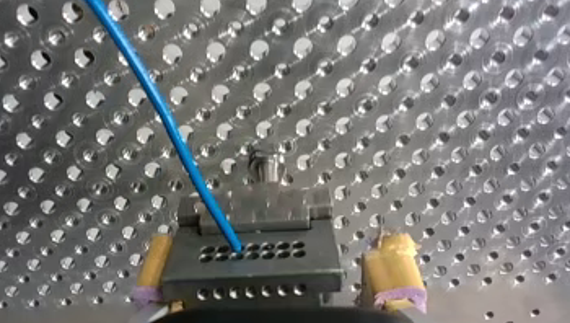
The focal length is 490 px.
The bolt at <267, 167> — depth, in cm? Around 24.5 cm.
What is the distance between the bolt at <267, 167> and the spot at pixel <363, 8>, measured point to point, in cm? Straight line: 8.6 cm.
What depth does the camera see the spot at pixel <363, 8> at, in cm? It's 21.8 cm away.
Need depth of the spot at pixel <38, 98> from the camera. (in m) Maybe 0.233 m.
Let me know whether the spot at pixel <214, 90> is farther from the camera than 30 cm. no
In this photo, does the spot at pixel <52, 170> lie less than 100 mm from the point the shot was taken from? no
